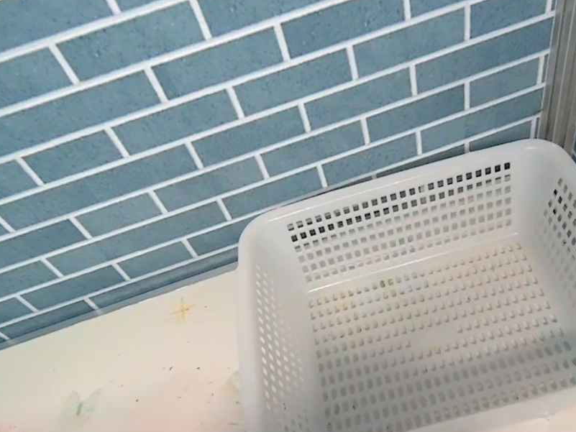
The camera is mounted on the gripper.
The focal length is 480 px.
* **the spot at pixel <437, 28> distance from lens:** 50.2 centimeters
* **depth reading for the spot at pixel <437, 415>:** 44.2 centimeters
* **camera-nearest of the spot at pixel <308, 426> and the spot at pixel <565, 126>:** the spot at pixel <308, 426>
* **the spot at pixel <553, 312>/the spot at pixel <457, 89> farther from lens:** the spot at pixel <457, 89>
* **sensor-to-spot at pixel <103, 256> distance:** 63.7 centimeters
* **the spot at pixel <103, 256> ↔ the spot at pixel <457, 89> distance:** 46.6 centimeters
